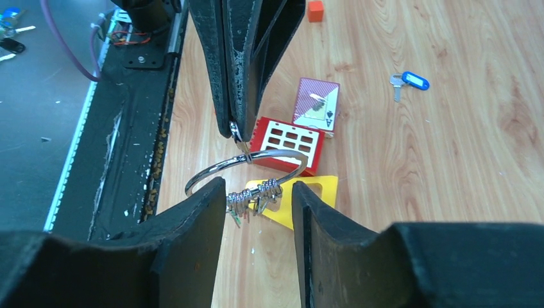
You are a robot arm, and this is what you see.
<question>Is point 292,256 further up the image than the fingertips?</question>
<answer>No.</answer>
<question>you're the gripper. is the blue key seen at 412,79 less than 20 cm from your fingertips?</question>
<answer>No.</answer>
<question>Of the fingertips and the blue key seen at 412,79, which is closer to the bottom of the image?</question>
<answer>The fingertips.</answer>
